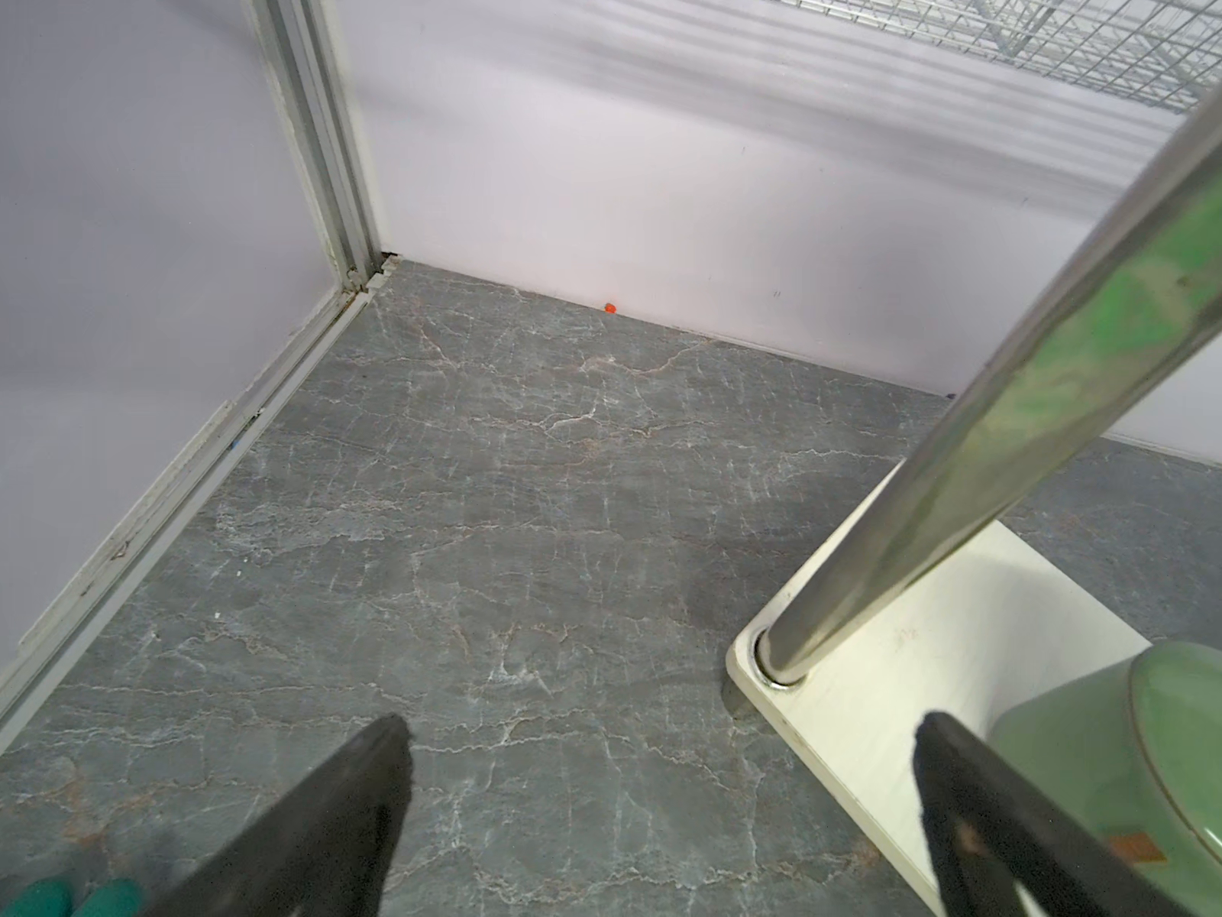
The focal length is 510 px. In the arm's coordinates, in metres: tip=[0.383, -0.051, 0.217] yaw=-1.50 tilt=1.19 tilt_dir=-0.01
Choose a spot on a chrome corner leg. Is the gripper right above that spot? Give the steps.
Chrome corner leg: at (1023, 397)
Going straight down, the gripper lands at: (573, 855)
Gap right in the image ≈ 0.080 m
Gap up in the image ≈ 0.062 m
Image right, in the arm's axes = (cos(yaw), sin(yaw)) = (cos(-1.50), sin(-1.50)) = (0.071, -0.997)
Image up, in the arm's axes = (-sin(yaw), cos(yaw)) = (0.997, 0.071)
Move = gap right × image right + gap up × image up = 0.080 × (0.071, -0.997) + 0.062 × (0.997, 0.071) = (0.067, -0.075) m
Goal = tip + move = (0.383, -0.051) + (0.067, -0.075) = (0.450, -0.126) m
Length of the move = √(0.067² + (-0.075)²) = 0.101 m
Lined up (within 0.02 m)? 0.101 ≥ 0.02, so no
